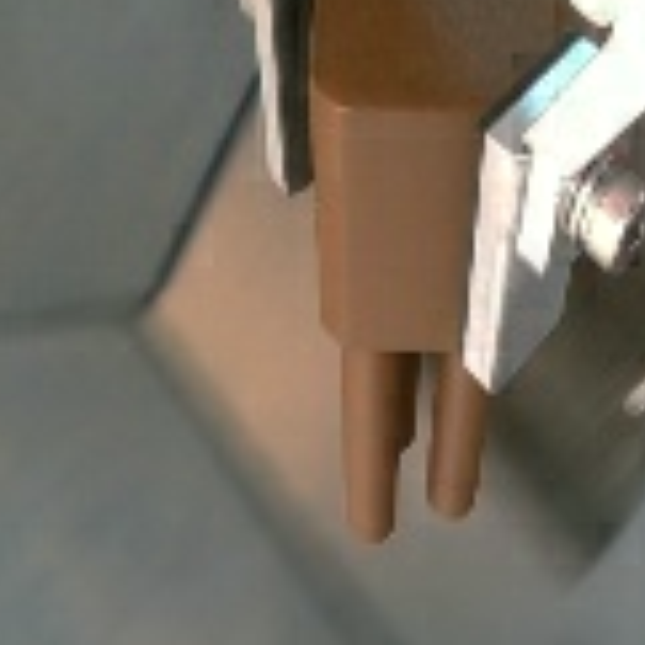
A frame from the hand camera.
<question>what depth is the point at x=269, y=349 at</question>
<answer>~0.518 m</answer>
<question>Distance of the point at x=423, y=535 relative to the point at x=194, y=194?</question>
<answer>~0.216 m</answer>
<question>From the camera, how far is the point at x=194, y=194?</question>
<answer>~0.536 m</answer>
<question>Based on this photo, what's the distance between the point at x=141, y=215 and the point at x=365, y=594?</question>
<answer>~0.226 m</answer>
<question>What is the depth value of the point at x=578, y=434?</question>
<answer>~0.416 m</answer>
